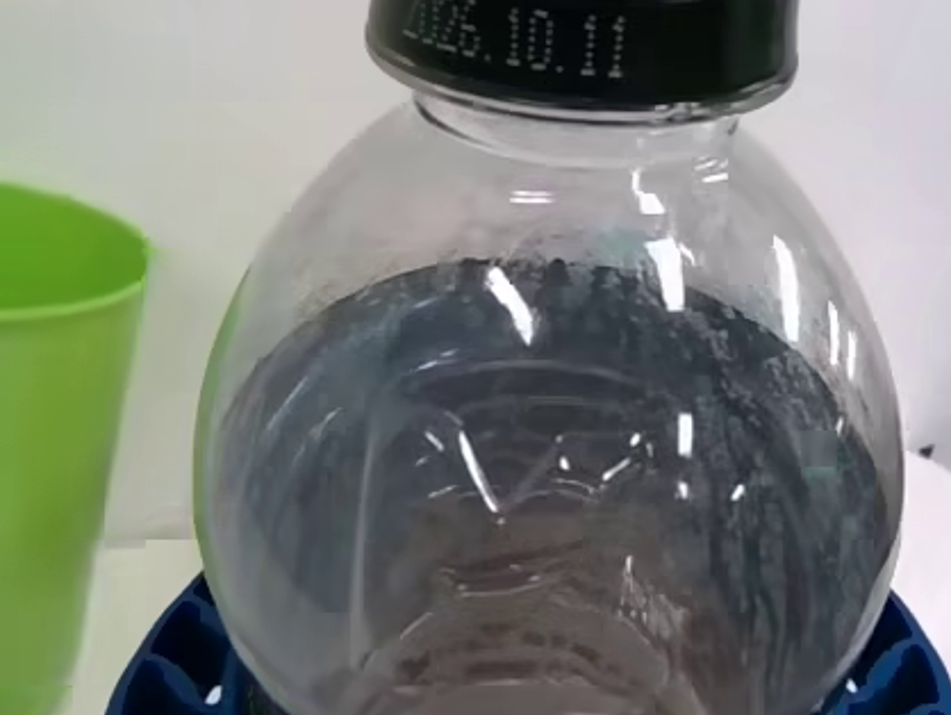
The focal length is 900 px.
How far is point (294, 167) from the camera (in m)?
0.522
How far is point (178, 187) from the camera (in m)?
0.493
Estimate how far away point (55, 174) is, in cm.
46.0
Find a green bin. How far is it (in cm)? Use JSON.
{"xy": [46, 431], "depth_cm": 35.4}
